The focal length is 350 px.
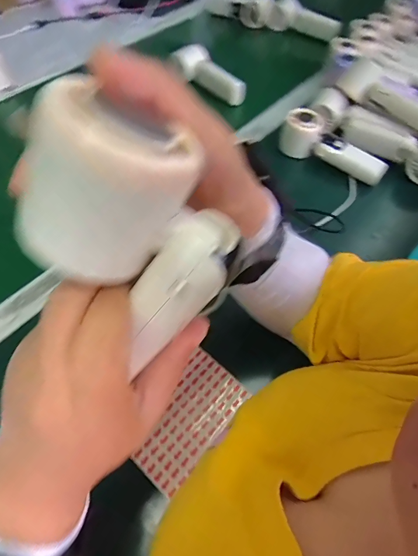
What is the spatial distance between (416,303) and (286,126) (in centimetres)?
40.1

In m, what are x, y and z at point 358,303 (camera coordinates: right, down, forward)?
(0.114, 0.019, 0.267)

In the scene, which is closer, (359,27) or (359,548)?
(359,548)

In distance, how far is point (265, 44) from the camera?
0.901 m

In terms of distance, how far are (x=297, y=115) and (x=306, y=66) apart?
16.41 inches

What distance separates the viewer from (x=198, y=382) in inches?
14.24

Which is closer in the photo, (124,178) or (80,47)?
(124,178)

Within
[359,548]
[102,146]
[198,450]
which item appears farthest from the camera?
[198,450]

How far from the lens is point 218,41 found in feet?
3.251

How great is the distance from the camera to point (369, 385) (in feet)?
0.746

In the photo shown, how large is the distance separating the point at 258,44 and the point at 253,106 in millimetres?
194

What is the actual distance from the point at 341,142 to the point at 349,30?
1.336ft

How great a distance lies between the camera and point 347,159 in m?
0.526

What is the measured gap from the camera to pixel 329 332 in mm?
288

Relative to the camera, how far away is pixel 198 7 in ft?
3.103

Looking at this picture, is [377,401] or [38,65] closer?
[377,401]

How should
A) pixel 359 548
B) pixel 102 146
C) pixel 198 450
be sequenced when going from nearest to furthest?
pixel 102 146 → pixel 359 548 → pixel 198 450

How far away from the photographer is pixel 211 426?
33.8 cm

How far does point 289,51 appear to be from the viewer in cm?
86.5

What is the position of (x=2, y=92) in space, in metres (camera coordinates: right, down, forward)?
(-0.407, -0.365, 0.687)

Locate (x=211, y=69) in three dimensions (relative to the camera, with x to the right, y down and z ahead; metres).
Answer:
(0.005, -0.388, 0.648)

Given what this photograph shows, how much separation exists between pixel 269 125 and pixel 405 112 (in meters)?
0.241

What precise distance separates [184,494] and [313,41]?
984 mm
